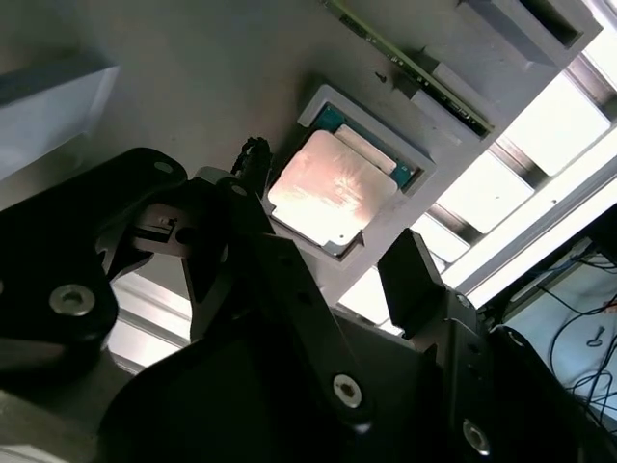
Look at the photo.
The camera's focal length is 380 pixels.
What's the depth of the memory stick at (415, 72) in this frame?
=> It's 12.8 centimetres away.
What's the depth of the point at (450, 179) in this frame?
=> It's 16.9 centimetres away.
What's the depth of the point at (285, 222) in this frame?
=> It's 16.7 centimetres away.
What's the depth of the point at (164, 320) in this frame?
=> It's 22.7 centimetres away.
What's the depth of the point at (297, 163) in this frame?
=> It's 15.0 centimetres away.
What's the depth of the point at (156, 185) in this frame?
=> It's 9.7 centimetres away.
